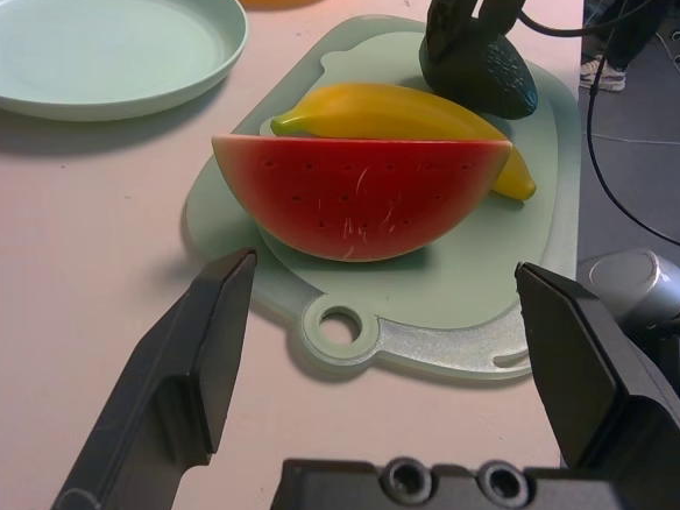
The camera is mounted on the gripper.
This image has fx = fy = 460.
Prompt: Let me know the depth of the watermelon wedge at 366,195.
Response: Estimated at 20.5 cm.

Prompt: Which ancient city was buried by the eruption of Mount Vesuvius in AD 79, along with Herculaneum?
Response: Pompeii was buried by the eruption.

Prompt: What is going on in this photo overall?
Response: A gripper's two dark jaws reach over a pale table toward a light green cutting board holding what look like toy fruits. A watermelon wedge lies in front of a banana, with a dark green, avocado-like item behind them. Part of a round plate shows at the upper left, and a cable hangs at the right.

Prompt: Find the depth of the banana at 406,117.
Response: 28.7 cm.

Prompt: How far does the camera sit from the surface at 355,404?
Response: I'd say 19.7 cm.

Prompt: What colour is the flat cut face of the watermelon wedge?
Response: Red

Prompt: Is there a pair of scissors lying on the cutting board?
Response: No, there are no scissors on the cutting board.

